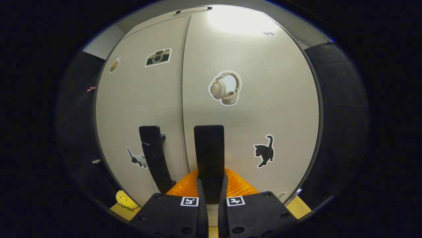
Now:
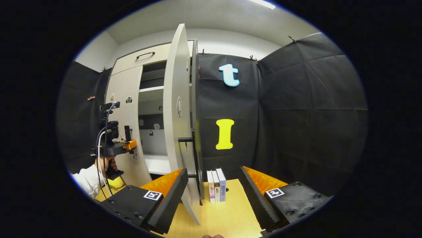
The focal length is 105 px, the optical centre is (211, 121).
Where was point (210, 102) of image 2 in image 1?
hidden
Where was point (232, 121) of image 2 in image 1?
hidden
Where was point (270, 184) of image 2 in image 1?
on the gripper
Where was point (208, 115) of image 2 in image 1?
hidden
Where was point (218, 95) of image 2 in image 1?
hidden
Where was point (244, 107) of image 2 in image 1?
hidden
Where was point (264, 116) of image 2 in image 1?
hidden
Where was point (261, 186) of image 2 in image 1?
on the gripper
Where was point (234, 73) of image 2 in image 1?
hidden
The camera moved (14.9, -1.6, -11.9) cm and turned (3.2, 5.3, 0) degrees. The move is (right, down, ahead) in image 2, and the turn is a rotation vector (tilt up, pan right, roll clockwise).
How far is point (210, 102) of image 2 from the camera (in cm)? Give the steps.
Match in image 1: hidden, so can't triangulate
Depth ~ 85.7 cm
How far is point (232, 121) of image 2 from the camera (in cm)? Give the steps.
Match in image 1: hidden, so can't triangulate
Depth ~ 90.1 cm
